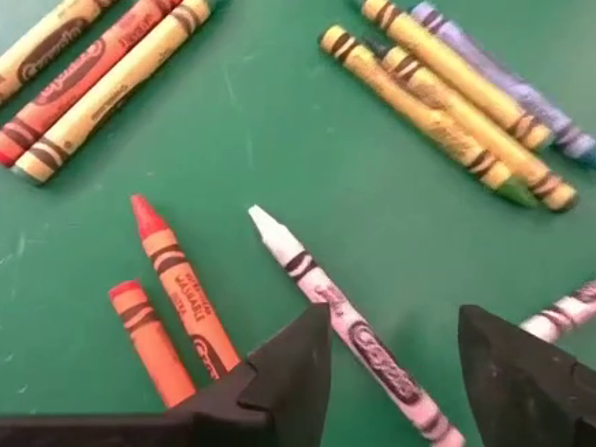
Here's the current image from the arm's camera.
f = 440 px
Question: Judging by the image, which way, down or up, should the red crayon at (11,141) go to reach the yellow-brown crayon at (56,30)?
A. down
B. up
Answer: B. up

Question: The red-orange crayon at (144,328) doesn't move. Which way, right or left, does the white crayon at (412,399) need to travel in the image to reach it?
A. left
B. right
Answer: A. left

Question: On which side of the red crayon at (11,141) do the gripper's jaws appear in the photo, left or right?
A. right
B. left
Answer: A. right

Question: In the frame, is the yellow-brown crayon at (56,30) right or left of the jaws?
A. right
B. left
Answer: B. left

